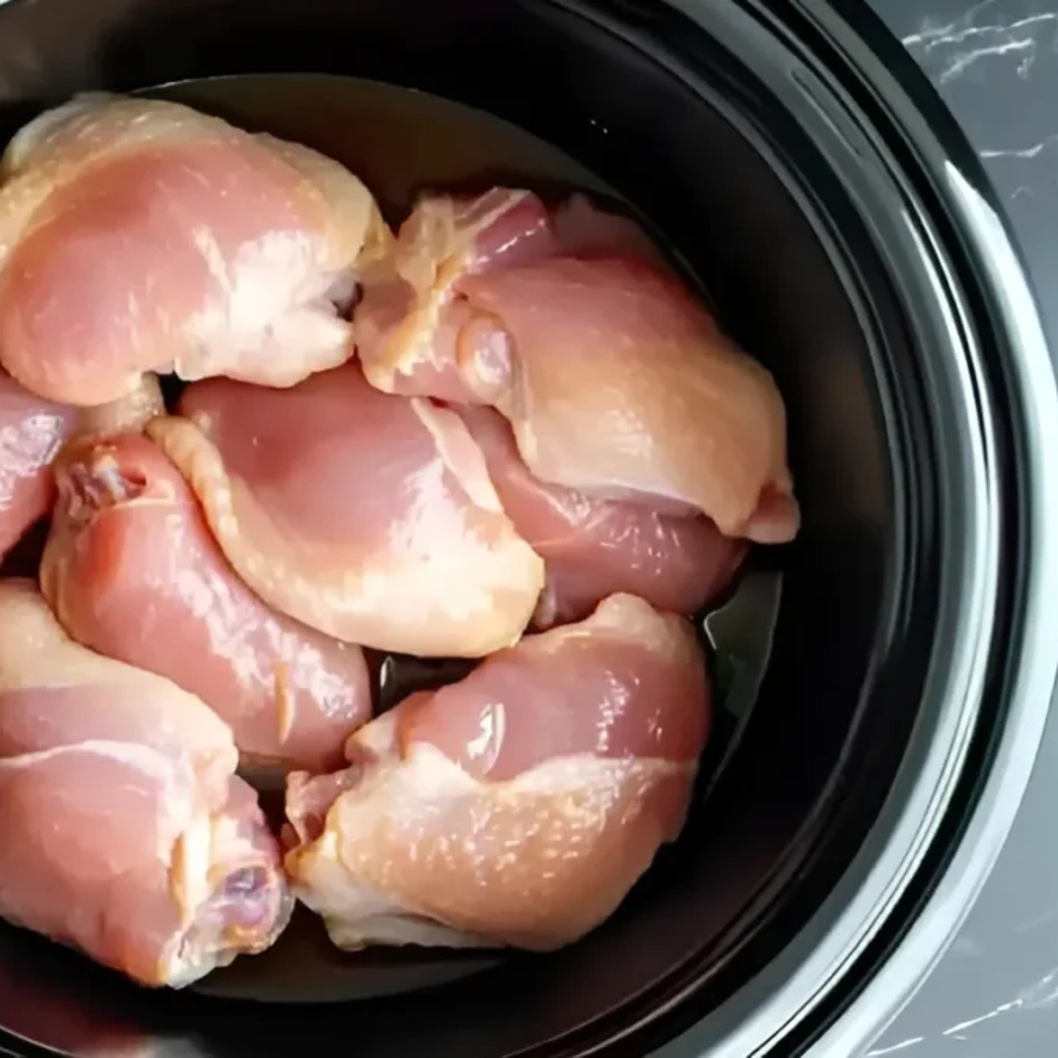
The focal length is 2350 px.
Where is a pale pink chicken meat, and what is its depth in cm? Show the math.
Location: (581, 355)
Edges: (397, 245), (796, 505)
Apparent span = √((796 − 397)² + (505 − 245)²) = 476 px
Actual span ≈ 11.0 cm
Distance = focal length × actual span ÷ apparent span = 2350 × 11.0 ÷ 476 = 54.3 cm
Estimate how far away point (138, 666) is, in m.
0.55
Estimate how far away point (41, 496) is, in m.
0.56
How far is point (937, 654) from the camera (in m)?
0.48
